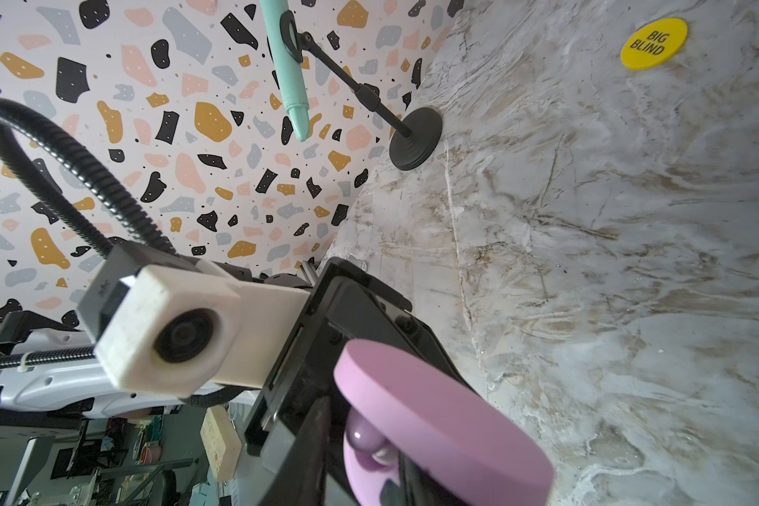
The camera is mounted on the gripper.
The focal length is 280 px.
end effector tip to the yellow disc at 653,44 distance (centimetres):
45.0
